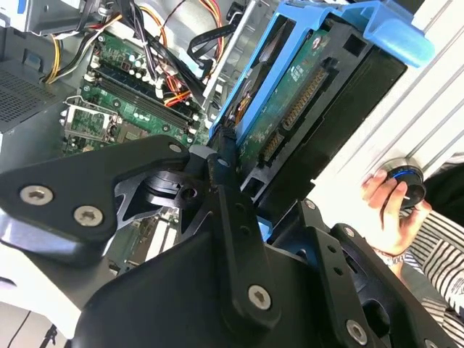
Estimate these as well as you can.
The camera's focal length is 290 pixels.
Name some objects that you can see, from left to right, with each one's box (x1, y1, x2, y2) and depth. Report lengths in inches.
- green circuit board: [62, 138, 109, 156], 17.5 in
- green circuit board: [71, 110, 104, 136], 16.6 in
- green circuit board: [81, 86, 189, 146], 16.1 in
- green circuit board: [99, 33, 143, 72], 14.5 in

